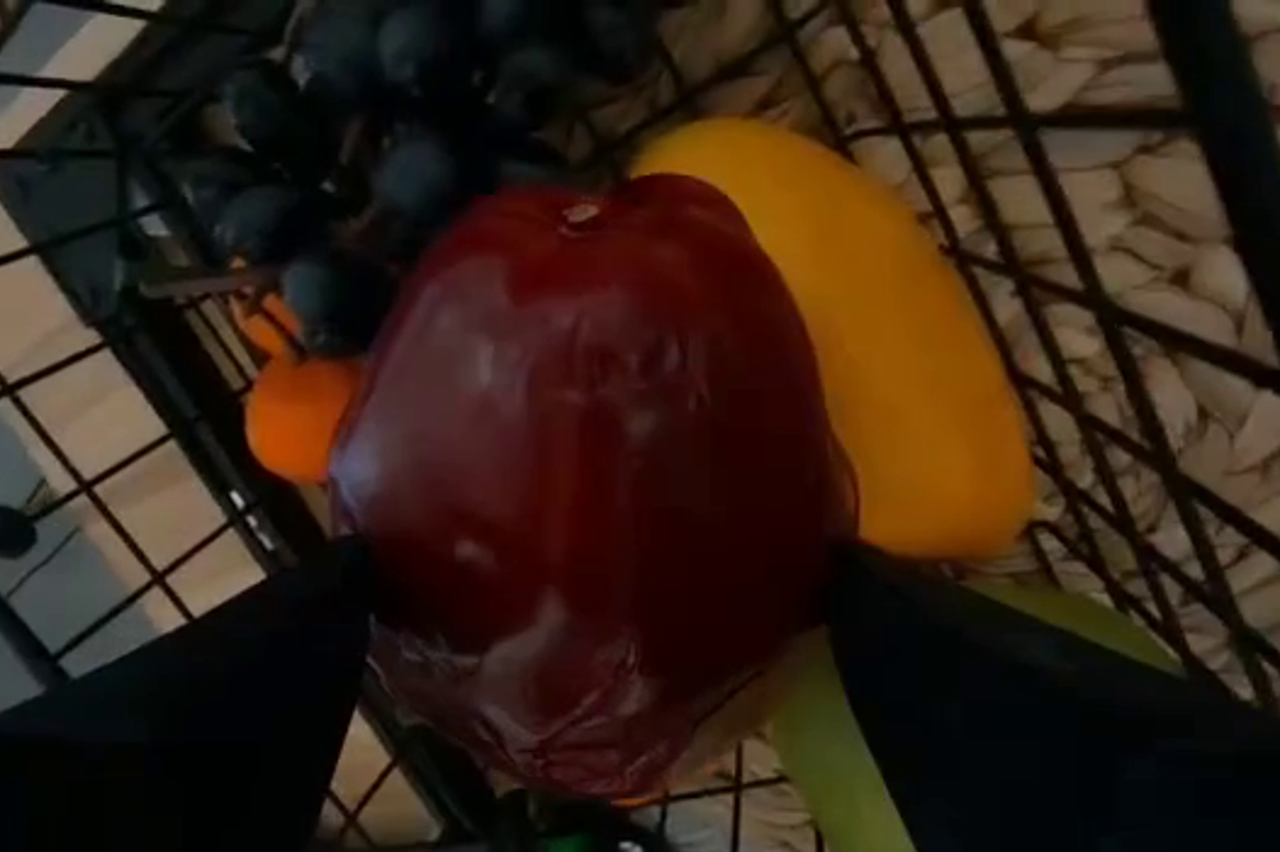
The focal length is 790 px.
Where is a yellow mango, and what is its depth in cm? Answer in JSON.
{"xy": [899, 317], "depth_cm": 14.7}
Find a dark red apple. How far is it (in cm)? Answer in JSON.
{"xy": [582, 463], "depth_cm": 8.7}
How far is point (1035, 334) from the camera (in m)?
0.191
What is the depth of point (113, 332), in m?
0.275
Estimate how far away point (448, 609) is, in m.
0.097
